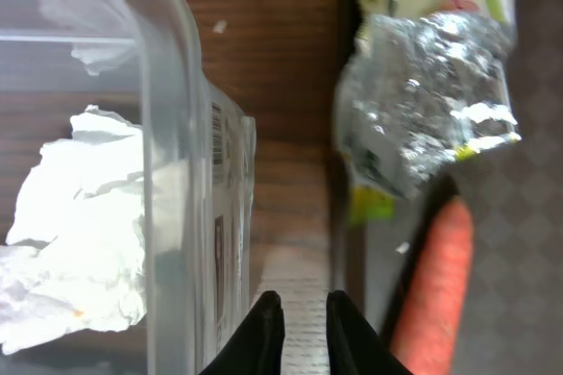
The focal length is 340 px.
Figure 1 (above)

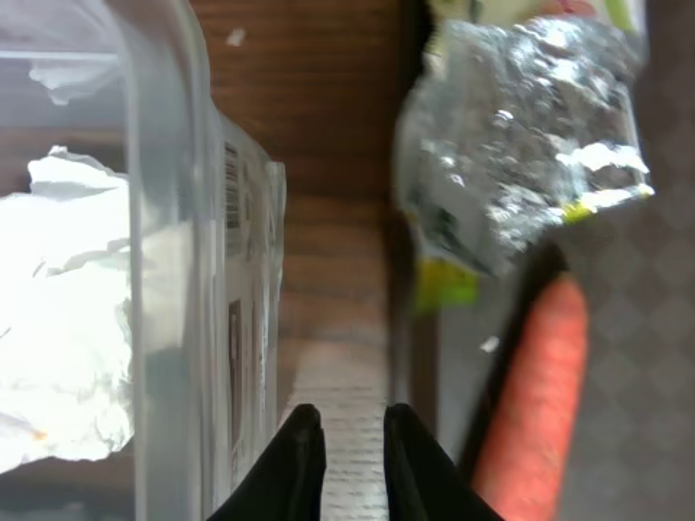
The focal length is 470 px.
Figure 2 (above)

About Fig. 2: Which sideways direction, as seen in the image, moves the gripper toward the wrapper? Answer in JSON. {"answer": "right"}
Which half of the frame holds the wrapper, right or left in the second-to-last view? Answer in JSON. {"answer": "right"}
